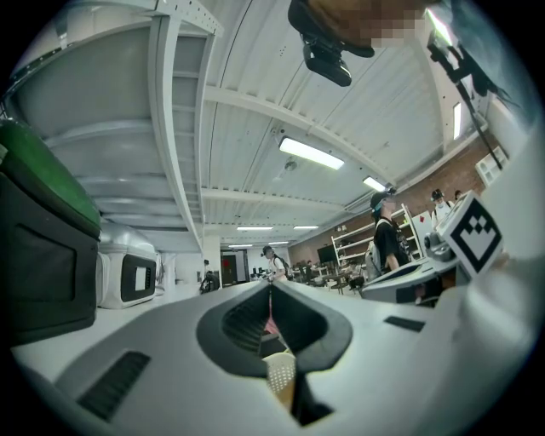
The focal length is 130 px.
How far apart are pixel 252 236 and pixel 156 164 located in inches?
204.03

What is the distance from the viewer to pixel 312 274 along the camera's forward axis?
17.285 ft

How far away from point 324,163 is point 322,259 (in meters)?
4.565

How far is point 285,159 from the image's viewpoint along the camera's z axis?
219.2 cm

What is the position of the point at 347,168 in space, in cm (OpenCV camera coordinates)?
(175.1, -113.3, 256.3)

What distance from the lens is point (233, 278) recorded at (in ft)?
16.572

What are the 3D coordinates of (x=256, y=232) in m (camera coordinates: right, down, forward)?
(-0.541, 0.615, 5.200)

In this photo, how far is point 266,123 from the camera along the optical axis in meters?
1.509

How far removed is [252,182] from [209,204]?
52.86 inches

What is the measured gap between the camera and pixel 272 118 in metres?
1.457

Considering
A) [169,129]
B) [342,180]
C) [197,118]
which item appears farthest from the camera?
[342,180]

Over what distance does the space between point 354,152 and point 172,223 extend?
2.662 meters

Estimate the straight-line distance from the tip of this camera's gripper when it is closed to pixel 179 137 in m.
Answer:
0.870

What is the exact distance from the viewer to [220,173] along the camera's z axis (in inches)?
88.31

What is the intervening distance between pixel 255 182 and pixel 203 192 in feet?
3.723

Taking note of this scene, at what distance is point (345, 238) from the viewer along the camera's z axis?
4.731 m

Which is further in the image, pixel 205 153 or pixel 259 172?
pixel 259 172

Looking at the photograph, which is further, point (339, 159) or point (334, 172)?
point (334, 172)

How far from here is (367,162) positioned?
2104mm

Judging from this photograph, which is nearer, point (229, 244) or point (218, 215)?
point (218, 215)

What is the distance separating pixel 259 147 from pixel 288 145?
58.5cm

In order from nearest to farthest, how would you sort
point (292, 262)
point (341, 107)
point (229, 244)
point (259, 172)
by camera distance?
point (341, 107) < point (259, 172) < point (229, 244) < point (292, 262)

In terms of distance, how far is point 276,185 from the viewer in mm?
2856

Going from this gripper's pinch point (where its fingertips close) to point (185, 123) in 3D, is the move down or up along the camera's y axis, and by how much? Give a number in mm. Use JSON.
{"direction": "up", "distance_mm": 550}

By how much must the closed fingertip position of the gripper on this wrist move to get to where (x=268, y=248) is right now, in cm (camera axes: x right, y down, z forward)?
(-3.7, 59.8, 259.6)

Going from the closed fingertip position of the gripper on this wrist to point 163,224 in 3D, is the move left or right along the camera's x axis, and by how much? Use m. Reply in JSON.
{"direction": "left", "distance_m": 0.668}

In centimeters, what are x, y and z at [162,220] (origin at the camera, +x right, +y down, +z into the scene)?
(-61.3, 1.3, 60.6)
